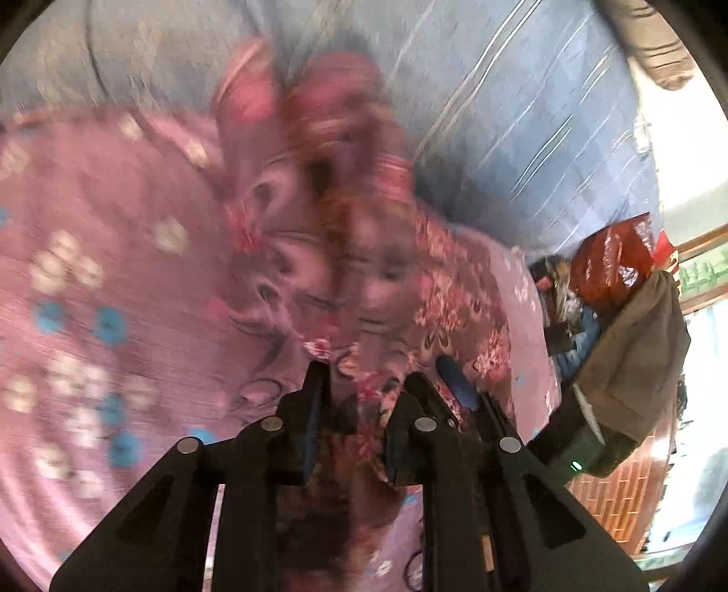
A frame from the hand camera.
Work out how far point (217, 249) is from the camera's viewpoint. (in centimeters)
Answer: Approx. 16.9 cm
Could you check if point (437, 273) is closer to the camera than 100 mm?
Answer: Nope
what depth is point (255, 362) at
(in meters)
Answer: Approx. 0.165 m
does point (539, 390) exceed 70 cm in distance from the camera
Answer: Nope
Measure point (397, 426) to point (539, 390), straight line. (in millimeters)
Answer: Approx. 368 mm
